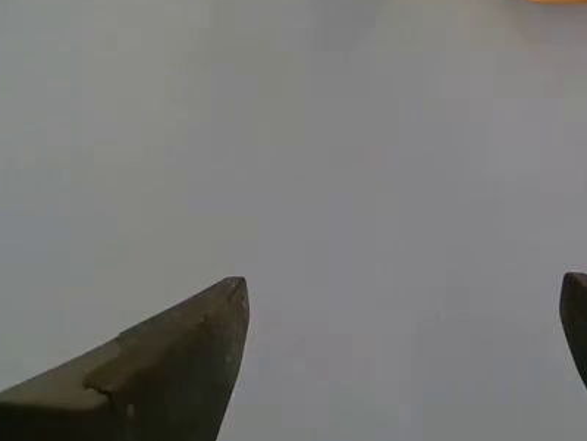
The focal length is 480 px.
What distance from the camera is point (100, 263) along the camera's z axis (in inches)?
9.68

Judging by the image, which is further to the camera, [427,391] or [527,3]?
[527,3]

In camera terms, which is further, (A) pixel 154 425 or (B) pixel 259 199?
(B) pixel 259 199

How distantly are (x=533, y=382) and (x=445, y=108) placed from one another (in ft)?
0.554

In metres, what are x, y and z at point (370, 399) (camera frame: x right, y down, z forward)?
(0.034, 0.077, 0.203)

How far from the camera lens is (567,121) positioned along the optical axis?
278mm

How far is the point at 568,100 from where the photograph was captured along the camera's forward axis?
0.944ft

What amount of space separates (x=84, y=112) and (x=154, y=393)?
0.268 m

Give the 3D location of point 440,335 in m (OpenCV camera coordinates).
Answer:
(0.069, 0.054, 0.214)

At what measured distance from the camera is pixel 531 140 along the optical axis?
272mm

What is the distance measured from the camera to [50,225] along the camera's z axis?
0.259 m

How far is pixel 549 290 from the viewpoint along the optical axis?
222mm

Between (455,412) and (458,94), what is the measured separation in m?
0.194

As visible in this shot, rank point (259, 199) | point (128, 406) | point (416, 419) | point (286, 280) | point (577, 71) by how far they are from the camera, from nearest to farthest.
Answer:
point (128, 406), point (416, 419), point (286, 280), point (259, 199), point (577, 71)

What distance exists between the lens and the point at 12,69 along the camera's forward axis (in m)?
0.323

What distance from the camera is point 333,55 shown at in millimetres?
318

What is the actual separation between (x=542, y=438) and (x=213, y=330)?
171 millimetres

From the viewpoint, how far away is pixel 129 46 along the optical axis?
33.1 cm

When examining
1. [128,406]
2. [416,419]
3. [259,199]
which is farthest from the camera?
[259,199]

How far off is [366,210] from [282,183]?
0.161 ft

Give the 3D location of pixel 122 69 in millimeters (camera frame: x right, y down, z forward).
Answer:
(-108, -96, 319)

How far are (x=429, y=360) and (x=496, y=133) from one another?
148 millimetres

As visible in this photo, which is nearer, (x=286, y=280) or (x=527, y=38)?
(x=286, y=280)
